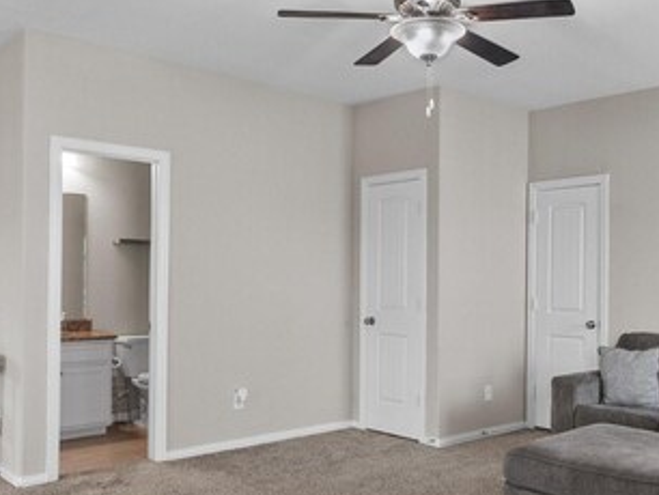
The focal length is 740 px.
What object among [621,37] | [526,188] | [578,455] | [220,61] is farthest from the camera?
[526,188]

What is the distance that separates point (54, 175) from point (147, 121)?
717mm

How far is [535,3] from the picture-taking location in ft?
9.86

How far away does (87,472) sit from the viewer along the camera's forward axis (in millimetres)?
4814

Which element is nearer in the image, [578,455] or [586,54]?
[578,455]

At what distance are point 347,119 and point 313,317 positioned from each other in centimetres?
167

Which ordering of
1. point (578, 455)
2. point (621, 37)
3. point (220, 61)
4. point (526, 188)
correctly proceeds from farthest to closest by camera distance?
point (526, 188)
point (220, 61)
point (621, 37)
point (578, 455)

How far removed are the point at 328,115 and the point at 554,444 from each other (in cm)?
361

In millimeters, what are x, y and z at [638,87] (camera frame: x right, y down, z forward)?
(2273, -1179, 5281)

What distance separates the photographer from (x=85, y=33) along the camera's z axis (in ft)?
15.5

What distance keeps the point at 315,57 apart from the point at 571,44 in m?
1.63

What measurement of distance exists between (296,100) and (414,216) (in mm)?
1305

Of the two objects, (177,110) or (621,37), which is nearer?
(621,37)

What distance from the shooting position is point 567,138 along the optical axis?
5.84 metres

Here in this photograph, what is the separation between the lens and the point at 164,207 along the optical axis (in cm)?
519

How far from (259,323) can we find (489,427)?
1.97 meters

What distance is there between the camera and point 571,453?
124 inches

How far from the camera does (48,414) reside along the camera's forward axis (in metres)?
4.66

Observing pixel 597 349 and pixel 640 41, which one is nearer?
pixel 640 41

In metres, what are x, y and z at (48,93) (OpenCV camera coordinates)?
(-1.65, -0.91, 4.74)

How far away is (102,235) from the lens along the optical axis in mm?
6968

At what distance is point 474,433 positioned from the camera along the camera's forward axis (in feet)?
18.3

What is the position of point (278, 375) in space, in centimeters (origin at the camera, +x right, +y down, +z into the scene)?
(-37, 98, 569)
